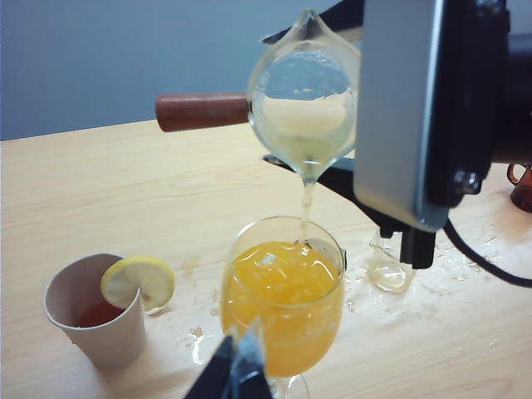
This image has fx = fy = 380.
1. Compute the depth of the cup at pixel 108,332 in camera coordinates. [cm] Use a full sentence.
The cup at pixel 108,332 lies at roughly 29.7 cm from the camera.
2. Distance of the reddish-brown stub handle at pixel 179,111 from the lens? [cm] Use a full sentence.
Looking through the camera, the reddish-brown stub handle at pixel 179,111 is about 18.5 cm away.
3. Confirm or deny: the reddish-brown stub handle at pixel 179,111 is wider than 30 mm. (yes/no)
no
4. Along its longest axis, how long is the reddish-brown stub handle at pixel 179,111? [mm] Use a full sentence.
The actual length of the reddish-brown stub handle at pixel 179,111 is close to 44 mm.
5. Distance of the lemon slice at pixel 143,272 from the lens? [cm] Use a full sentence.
The z-distance from the camera to the lemon slice at pixel 143,272 is 31.1 cm.
